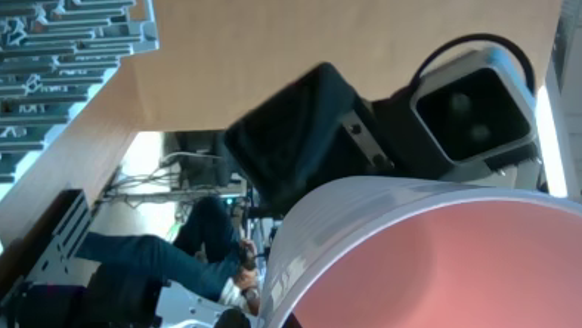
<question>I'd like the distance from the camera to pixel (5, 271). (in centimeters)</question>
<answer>49.7</answer>
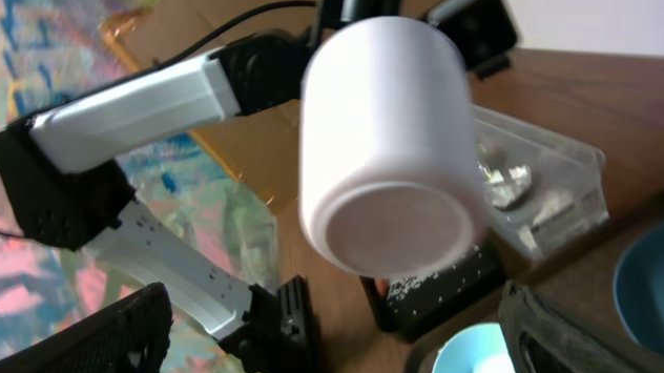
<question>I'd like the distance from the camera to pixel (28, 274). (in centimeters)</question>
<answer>102.8</answer>
